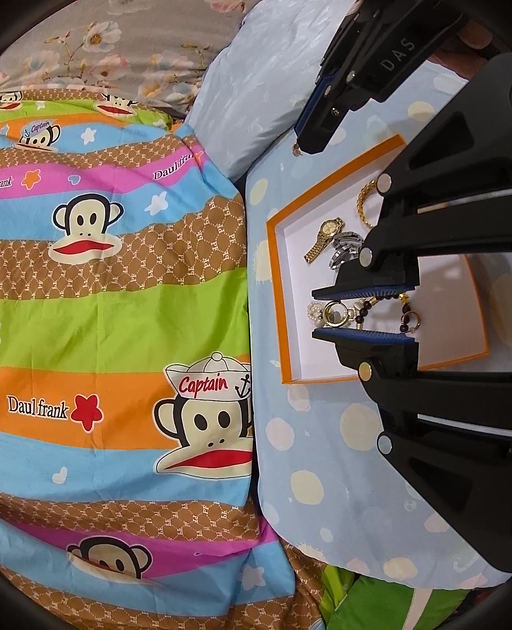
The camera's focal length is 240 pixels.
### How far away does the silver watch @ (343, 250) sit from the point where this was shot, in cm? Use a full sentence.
The distance from the camera to the silver watch @ (343, 250) is 22.7 cm.

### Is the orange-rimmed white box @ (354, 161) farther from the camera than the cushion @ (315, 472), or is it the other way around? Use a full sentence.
In terms of distance to the camera, between the orange-rimmed white box @ (354, 161) and the cushion @ (315, 472) the larger belongs to the cushion.

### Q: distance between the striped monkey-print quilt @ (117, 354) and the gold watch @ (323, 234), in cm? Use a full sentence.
Measured point to point, the striped monkey-print quilt @ (117, 354) and the gold watch @ (323, 234) are 36.4 cm apart.

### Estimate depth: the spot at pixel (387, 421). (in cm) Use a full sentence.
The camera is separated from the spot at pixel (387, 421) by 6.6 cm.

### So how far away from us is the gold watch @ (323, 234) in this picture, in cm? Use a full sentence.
The estimated depth of the gold watch @ (323, 234) from the camera is 25.2 cm.

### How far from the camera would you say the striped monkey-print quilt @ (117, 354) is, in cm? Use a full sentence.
In this image, the depth of the striped monkey-print quilt @ (117, 354) is roughly 36.2 cm.

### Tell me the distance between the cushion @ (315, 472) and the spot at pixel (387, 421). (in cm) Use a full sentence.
Between the cushion @ (315, 472) and the spot at pixel (387, 421), the distance is 22.8 cm.

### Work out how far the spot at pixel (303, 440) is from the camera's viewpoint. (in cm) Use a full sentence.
Seen from the camera, the spot at pixel (303, 440) lies at a depth of 25.8 cm.

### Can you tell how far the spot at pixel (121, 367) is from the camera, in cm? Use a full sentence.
The photo places the spot at pixel (121, 367) at a depth of 35.7 cm.

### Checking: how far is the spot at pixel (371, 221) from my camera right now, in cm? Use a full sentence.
Seen from the camera, the spot at pixel (371, 221) lies at a depth of 21.3 cm.

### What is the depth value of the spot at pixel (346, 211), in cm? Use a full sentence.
The distance between the camera and the spot at pixel (346, 211) comes out to 23.9 cm.

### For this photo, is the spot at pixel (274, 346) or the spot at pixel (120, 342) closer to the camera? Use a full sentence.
Of the spot at pixel (274, 346) and the spot at pixel (120, 342), the lower depth value goes to the spot at pixel (274, 346).

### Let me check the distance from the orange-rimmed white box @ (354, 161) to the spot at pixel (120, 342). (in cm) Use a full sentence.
Taking depth into account, the orange-rimmed white box @ (354, 161) and the spot at pixel (120, 342) are 42.5 cm apart.

